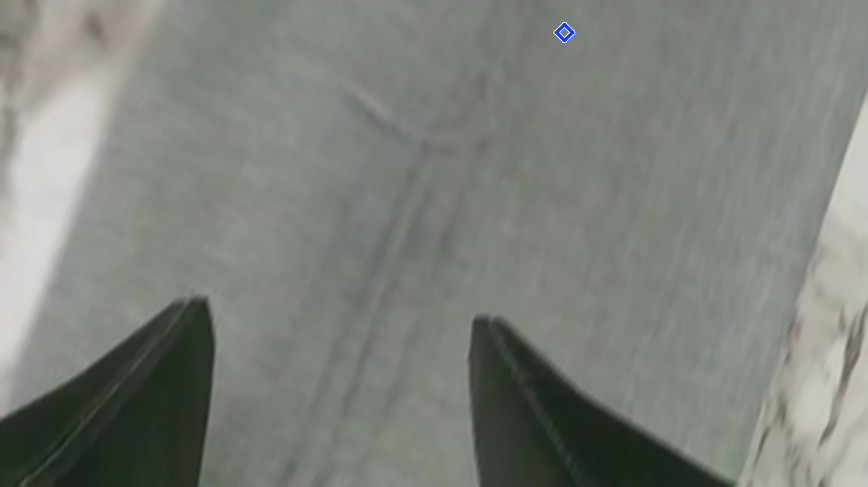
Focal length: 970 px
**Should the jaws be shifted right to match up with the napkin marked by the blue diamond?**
yes

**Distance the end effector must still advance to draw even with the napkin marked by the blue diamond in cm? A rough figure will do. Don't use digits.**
eleven centimetres

